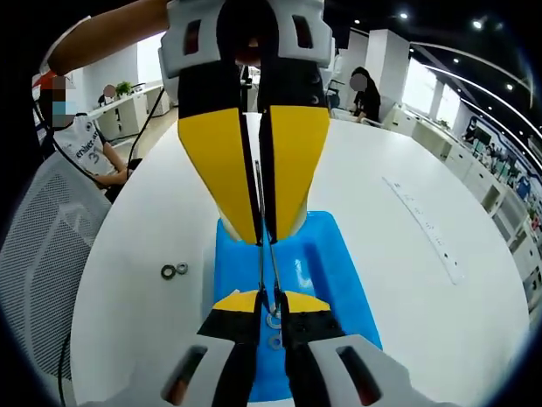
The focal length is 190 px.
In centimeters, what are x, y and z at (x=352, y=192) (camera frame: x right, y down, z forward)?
(15.2, -2.2, 31.9)

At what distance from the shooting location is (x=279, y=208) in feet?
0.200

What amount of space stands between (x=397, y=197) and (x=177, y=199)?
0.418 meters

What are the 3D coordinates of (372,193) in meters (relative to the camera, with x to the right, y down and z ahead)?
(0.199, -0.020, 0.322)

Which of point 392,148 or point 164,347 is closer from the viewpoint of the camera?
point 164,347

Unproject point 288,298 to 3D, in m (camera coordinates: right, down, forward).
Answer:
(0.010, 0.051, 0.090)

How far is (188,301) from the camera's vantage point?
0.157 meters

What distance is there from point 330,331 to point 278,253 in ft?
0.498

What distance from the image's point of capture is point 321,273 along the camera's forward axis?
0.189 m

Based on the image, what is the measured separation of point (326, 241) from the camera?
19.2cm

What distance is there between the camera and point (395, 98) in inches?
117.36

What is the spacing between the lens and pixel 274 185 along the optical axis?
0.193 feet

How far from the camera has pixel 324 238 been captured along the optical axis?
0.196m

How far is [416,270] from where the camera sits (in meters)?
0.195

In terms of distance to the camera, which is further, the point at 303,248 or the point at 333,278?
the point at 303,248

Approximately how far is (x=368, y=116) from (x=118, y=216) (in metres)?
2.240

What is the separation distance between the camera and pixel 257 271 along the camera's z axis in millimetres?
191

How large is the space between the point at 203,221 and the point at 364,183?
0.310 meters

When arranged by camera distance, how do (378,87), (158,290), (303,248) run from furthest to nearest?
1. (378,87)
2. (303,248)
3. (158,290)

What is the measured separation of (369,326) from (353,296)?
3.3 centimetres

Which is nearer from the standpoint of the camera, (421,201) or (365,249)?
(365,249)

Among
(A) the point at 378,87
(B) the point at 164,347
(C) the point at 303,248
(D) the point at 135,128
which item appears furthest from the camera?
(A) the point at 378,87

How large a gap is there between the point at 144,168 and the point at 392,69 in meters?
4.539
